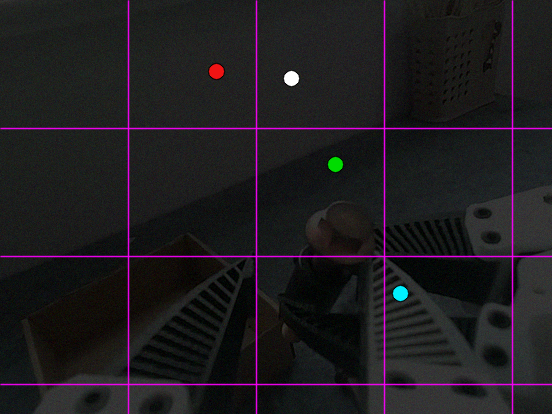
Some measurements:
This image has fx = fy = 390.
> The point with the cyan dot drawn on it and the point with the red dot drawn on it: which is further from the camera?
point with the red dot drawn on it
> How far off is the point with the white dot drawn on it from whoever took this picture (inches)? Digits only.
21.4
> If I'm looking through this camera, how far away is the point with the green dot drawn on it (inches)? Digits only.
19.6
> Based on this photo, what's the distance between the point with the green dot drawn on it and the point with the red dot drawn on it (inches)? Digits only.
7.4
